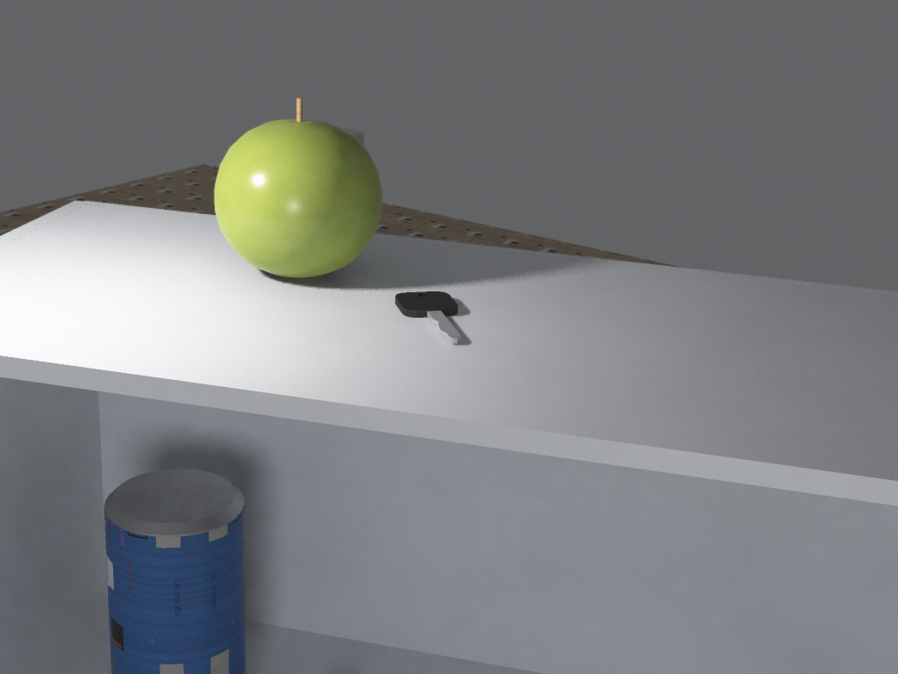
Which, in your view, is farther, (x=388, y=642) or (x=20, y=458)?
(x=388, y=642)

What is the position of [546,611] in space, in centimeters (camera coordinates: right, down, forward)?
(5.2, 14.6, 73.3)

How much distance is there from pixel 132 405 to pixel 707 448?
0.391 meters

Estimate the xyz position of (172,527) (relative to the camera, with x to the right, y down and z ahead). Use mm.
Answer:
(-127, 88, 631)

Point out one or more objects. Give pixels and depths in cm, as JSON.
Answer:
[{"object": "key", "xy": [431, 310], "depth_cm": 57.4}]

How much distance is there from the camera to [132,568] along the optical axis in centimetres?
63.9

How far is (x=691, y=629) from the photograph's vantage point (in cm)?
71.6

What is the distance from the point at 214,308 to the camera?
573 millimetres

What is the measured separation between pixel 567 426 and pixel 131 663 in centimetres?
29.5

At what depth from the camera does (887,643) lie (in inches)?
27.26

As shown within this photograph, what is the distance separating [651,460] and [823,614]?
281 mm

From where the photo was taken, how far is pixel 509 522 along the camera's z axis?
0.722m

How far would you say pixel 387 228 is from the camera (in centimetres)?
586.4

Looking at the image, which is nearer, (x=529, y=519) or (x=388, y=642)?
(x=529, y=519)

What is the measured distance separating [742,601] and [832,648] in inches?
2.01

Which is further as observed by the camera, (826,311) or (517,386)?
(826,311)

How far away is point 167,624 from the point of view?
0.645 m

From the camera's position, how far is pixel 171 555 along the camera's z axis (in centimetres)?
63.3
